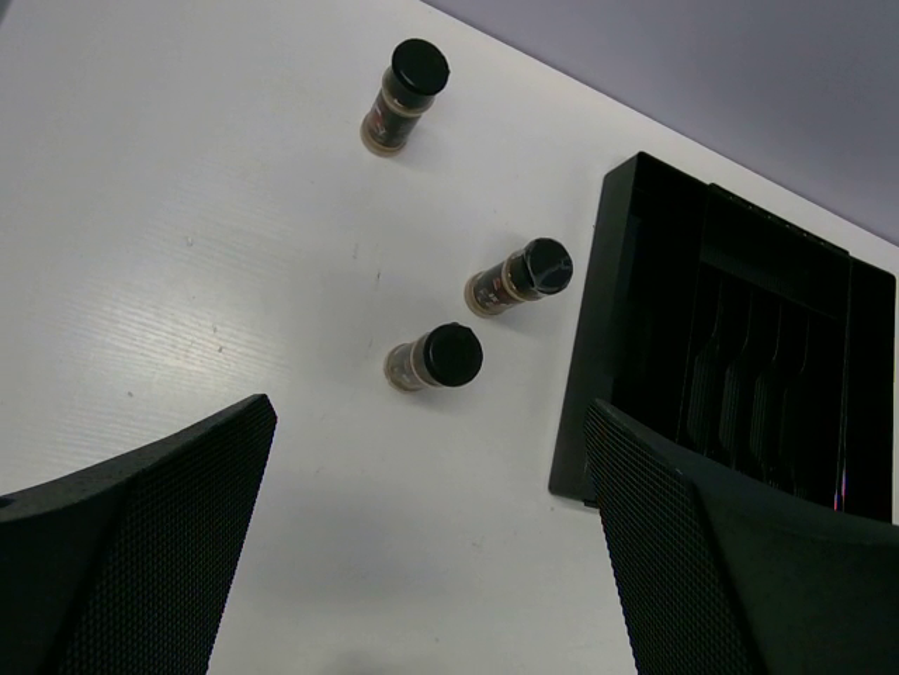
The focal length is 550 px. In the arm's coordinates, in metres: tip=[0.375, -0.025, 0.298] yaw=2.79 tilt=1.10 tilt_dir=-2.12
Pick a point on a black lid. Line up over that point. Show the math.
Black lid: at (454, 357)
Where the gripper would land: (303, 428)
Offset right in the image ≈ 0.079 m
Offset up in the image ≈ 0.044 m
Image right, in the arm's axes = (cos(yaw), sin(yaw)) = (cos(2.79), sin(2.79)) = (-0.939, 0.344)
Image up, in the arm's axes = (-sin(yaw), cos(yaw)) = (-0.344, -0.939)
Move = offset right · image right + offset up · image up = 0.079 · (-0.939, 0.344) + 0.044 · (-0.344, -0.939) = (-0.089, -0.014) m
Target = tip + move = (0.375, -0.025) + (-0.089, -0.014) = (0.286, -0.039) m
Distance to move = √((-0.089)² + (-0.014)²) = 0.090 m
Lined up before the move (within 0.02 m)? 0.090 ≥ 0.02, so no
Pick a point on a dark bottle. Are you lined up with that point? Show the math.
Dark bottle: at (416, 76)
Where the gripper would land: (303, 428)
Offset right in the image ≈ 0.046 m
Offset up in the image ≈ 0.229 m
Image right, in the arm's axes = (cos(yaw), sin(yaw)) = (cos(2.79), sin(2.79)) = (-0.939, 0.344)
Image up, in the arm's axes = (-sin(yaw), cos(yaw)) = (-0.344, -0.939)
Move = offset right · image right + offset up · image up = 0.046 · (-0.939, 0.344) + 0.229 · (-0.344, -0.939) = (-0.122, -0.199) m
Target = tip + move = (0.375, -0.025) + (-0.122, -0.199) = (0.253, -0.224) m
Distance to move = √((-0.122)² + (-0.199)²) = 0.233 m
Lined up (within 0.02 m)? 0.233 ≥ 0.02, so no
